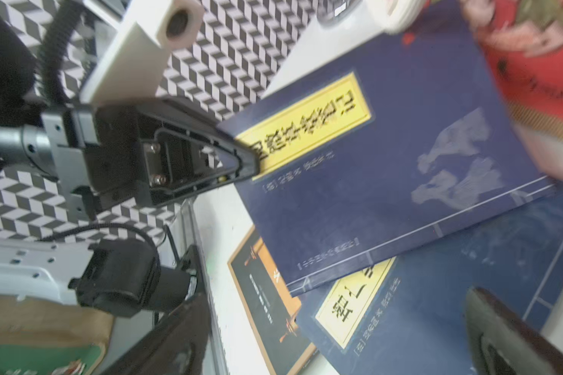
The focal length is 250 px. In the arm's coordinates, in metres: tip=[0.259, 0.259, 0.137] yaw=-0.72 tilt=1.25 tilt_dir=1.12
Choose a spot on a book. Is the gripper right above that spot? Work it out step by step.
Book: pixel (394, 158)
Going straight down, the gripper lands at: (417, 337)
Error right in the picture ~ 0.024 m (measured parallel to the ground, though from here the point appears left of the landing spot)
Error up in the picture ~ 0.089 m
Picture right, in the arm's axes = (cos(yaw), sin(yaw)) = (cos(-0.72), sin(-0.72)) = (0.752, -0.659)
Picture up, in the arm's axes = (-sin(yaw), cos(yaw)) = (0.659, 0.752)
Move = error right * picture right + error up * picture up = 0.024 * (0.752, -0.659) + 0.089 * (0.659, 0.752) = (0.077, 0.051) m
New position = tip + move = (0.259, 0.259) + (0.077, 0.051) = (0.336, 0.310) m
Distance to move = sqrt(0.077**2 + 0.051**2) = 0.092 m
Lined up (within 0.02 m)? 0.092 >= 0.02, so no
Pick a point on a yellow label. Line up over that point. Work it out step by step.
Yellow label: pixel (328, 114)
Going straight down, the gripper lands at: (417, 337)
Error right in the picture ~ -0.001 m
Error up in the picture ~ 0.113 m
Picture right, in the arm's axes = (cos(yaw), sin(yaw)) = (cos(-0.72), sin(-0.72)) = (0.752, -0.659)
Picture up, in the arm's axes = (-sin(yaw), cos(yaw)) = (0.659, 0.752)
Move = error right * picture right + error up * picture up = -0.001 * (0.752, -0.659) + 0.113 * (0.659, 0.752) = (0.074, 0.086) m
New position = tip + move = (0.259, 0.259) + (0.074, 0.086) = (0.333, 0.345) m
Distance to move = sqrt(0.074**2 + 0.086**2) = 0.113 m
Already lined up (within 0.02 m)? 0.113 >= 0.02, so no
